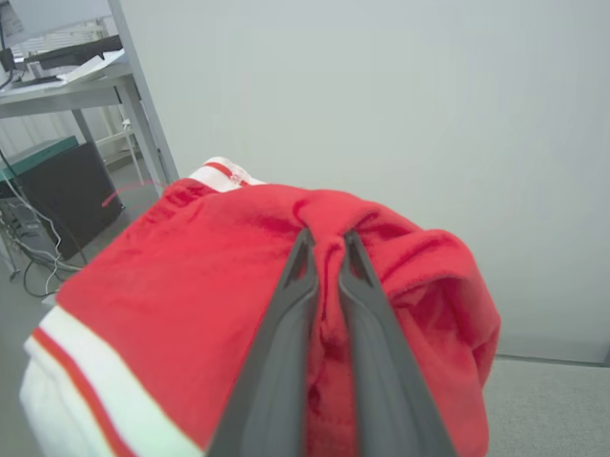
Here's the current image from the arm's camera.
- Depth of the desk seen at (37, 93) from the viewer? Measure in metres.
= 1.015
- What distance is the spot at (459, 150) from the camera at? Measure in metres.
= 0.543
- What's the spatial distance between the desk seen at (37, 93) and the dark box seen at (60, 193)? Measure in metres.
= 0.812
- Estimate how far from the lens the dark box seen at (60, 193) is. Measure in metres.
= 1.685
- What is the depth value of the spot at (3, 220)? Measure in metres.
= 1.707
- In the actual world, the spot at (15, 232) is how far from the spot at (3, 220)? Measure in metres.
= 0.075
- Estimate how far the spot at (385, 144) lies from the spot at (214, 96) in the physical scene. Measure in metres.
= 0.353
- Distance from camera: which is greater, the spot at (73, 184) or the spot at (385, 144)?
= spot at (73, 184)
